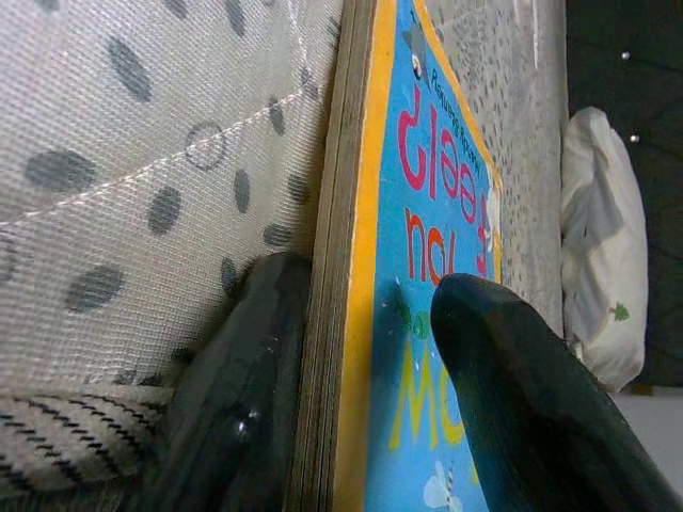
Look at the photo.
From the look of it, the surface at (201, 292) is 8 centimetres from the camera.
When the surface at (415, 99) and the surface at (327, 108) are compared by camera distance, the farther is the surface at (415, 99).
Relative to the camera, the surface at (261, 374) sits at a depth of 7 centimetres.
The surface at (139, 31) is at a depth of 7 centimetres.
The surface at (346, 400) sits 9 centimetres from the camera.
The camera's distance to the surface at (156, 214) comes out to 7 centimetres.
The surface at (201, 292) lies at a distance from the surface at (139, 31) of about 5 centimetres.
